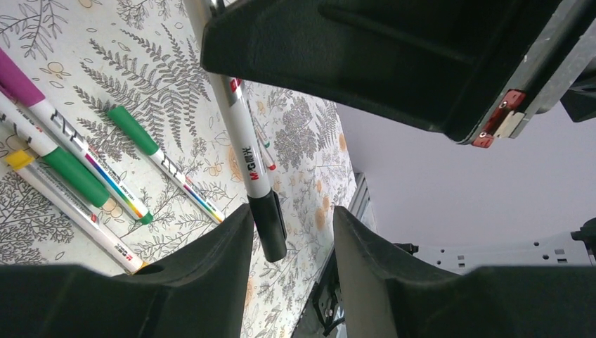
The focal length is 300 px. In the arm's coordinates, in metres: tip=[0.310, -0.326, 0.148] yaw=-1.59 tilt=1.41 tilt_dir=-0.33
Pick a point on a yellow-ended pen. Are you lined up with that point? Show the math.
Yellow-ended pen: pixel (36, 175)
Spot straight below the gripper: (119, 229)
Error right in the picture ≈ -0.058 m
Error up in the picture ≈ 0.020 m
Picture right, in the arm's axes = (cos(yaw), sin(yaw)) = (cos(-1.59), sin(-1.59)) = (-0.019, -1.000)
Picture up, in the arm's axes = (-sin(yaw), cos(yaw)) = (1.000, -0.019)
Move = error right × picture right + error up × picture up = -0.058 × (-0.019, -1.000) + 0.020 × (1.000, -0.019) = (0.021, 0.058) m
New position = tip + move = (0.310, -0.326) + (0.021, 0.058) = (0.331, -0.268) m
Distance to move = √(0.021² + 0.058²) = 0.062 m
Lined up (within 0.02 m)? 0.062 ≥ 0.02, so no
